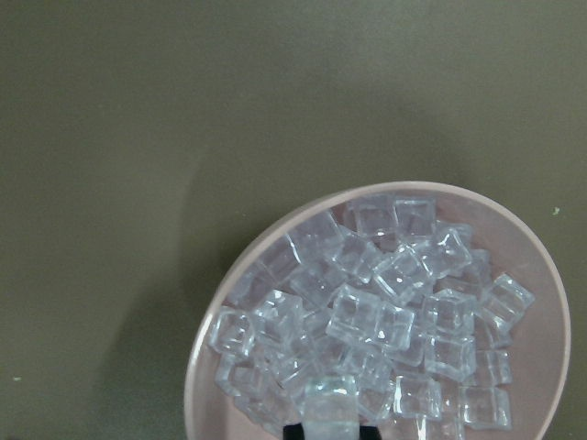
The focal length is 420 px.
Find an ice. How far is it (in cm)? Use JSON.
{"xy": [483, 407], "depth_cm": 25.1}
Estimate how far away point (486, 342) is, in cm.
25.1
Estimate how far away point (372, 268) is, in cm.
23.5
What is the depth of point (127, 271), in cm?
26.8
